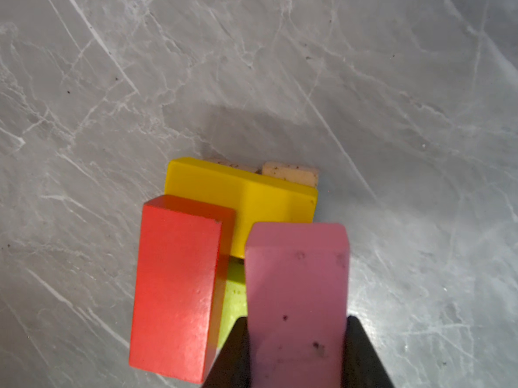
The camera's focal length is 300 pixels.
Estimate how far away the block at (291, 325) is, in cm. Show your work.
Real size ≈ 2.7 cm
Opposite edges: (248, 324), (345, 327)
Size in pixels = √((345 - 248)² + (327 - 324)²) = 97 px
Depth = focal length × real size / size in pixels = 300 × 2.7 / 97 = 8.4 cm
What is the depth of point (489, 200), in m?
0.134
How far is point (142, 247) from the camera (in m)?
0.106
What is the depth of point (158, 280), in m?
0.106
